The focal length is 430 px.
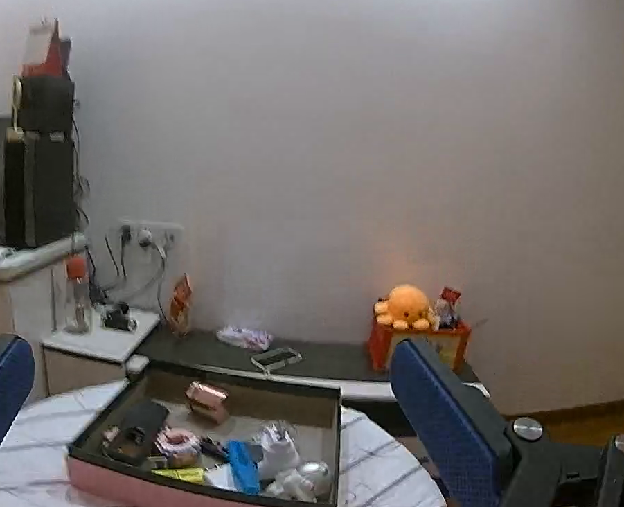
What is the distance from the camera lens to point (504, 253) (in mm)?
1538

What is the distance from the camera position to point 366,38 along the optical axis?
4.441 ft

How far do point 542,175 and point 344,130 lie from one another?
81.8 centimetres

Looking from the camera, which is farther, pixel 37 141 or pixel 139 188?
pixel 139 188

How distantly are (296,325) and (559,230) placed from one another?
1129 millimetres

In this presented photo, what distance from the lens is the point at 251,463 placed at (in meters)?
0.412

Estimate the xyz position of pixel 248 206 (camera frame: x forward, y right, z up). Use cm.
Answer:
(145.6, -21.9, 16.3)

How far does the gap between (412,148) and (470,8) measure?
0.605m

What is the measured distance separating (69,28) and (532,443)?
5.819 feet

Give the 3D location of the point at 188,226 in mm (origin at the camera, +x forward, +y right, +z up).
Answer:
(1461, -433, 93)

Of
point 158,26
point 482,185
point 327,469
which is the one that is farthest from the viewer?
point 482,185

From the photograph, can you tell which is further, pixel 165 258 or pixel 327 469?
pixel 165 258

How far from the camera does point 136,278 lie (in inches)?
58.27

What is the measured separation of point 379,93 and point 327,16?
1.056 feet

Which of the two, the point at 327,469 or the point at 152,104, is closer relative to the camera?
the point at 327,469

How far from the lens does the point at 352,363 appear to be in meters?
1.418

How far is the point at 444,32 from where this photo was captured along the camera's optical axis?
4.459 feet

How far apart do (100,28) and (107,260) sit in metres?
0.899

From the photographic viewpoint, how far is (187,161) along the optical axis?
141.3cm

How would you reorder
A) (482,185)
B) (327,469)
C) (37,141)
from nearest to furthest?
(327,469) < (37,141) < (482,185)

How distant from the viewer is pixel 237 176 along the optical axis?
1433 mm

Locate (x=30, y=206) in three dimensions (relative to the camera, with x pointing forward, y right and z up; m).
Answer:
(1.096, -0.854, 0.134)

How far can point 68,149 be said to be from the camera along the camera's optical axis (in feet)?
4.162
